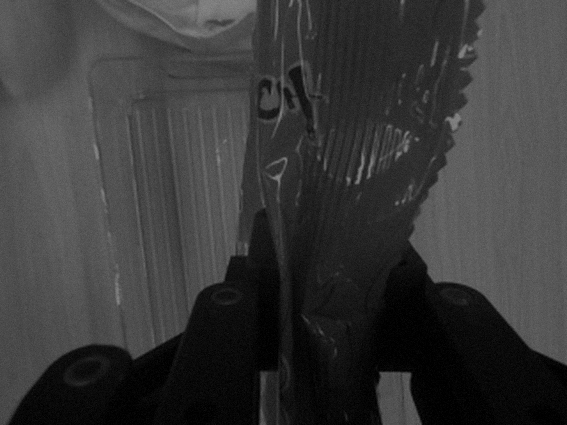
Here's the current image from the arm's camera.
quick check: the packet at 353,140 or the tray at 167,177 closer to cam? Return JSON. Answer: {"result": "packet"}
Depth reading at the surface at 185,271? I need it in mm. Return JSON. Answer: {"result_mm": 278}
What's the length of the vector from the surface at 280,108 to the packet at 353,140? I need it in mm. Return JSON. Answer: {"result_mm": 14}
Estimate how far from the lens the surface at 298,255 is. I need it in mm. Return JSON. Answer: {"result_mm": 76}
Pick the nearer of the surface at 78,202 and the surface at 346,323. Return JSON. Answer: {"result": "surface at 346,323"}
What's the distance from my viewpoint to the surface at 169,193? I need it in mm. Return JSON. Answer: {"result_mm": 271}
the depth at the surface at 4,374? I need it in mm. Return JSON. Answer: {"result_mm": 261}
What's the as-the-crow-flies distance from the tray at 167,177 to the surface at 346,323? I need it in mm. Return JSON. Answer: {"result_mm": 220}
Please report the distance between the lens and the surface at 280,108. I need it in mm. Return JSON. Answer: {"result_mm": 70}
